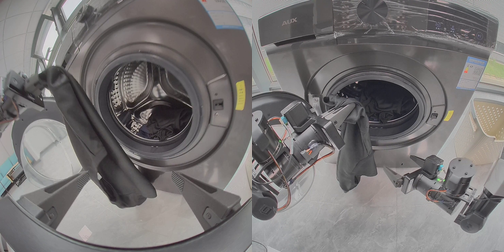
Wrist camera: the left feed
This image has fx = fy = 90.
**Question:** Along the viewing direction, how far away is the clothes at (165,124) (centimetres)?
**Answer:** 31.7 cm

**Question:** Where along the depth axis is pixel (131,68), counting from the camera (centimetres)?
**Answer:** 43.4 cm

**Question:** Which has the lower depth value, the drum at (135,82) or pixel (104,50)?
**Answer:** pixel (104,50)

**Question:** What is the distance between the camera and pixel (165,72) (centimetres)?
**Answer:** 36.2 cm

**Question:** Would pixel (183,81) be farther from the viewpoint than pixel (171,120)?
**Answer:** no

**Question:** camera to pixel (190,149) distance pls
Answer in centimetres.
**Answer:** 19.8 cm

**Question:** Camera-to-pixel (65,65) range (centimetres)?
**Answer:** 26.3 cm

